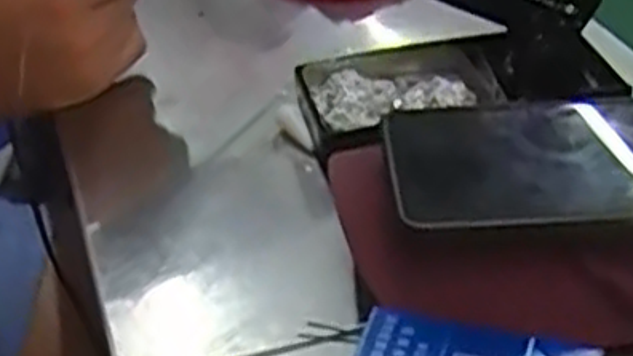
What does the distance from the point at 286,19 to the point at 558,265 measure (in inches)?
13.67

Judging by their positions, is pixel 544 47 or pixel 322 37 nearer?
pixel 544 47

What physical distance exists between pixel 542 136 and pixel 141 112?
0.907ft

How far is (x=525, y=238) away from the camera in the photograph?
393 mm

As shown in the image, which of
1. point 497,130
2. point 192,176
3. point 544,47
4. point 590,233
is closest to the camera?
point 590,233

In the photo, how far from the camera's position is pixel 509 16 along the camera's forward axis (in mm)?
541

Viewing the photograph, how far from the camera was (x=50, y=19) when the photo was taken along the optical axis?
1.747ft

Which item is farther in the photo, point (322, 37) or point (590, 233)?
point (322, 37)

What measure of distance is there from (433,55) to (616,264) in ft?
0.718

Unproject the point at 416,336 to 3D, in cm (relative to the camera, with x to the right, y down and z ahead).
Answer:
(3.9, 6.2, 39.2)

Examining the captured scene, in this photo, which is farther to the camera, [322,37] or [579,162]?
[322,37]

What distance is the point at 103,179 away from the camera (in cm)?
63.8

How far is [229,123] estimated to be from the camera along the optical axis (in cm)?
71.2

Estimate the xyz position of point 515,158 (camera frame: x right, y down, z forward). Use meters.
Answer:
(0.084, -0.008, 0.426)

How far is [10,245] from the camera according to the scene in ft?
2.353

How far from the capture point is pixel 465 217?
1.303ft

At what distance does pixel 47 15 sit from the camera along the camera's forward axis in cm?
53.0

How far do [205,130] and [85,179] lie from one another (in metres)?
0.106

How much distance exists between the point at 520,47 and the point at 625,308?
7.45 inches

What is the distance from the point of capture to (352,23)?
705 millimetres

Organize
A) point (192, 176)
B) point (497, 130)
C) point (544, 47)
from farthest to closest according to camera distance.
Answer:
point (192, 176), point (544, 47), point (497, 130)

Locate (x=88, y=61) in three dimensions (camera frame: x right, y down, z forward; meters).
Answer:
(-0.130, -0.067, 0.574)
